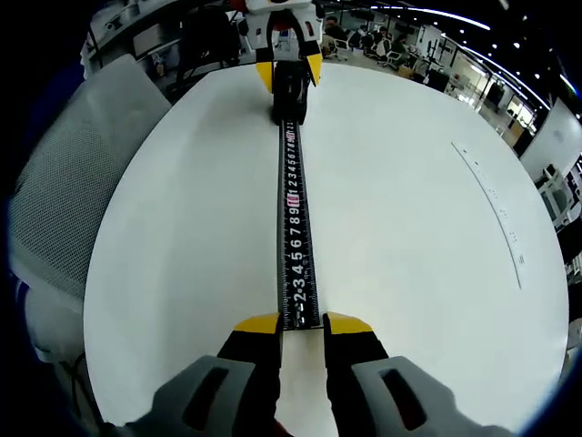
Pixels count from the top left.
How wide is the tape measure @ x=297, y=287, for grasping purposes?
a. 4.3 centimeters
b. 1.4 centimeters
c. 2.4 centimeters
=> c.
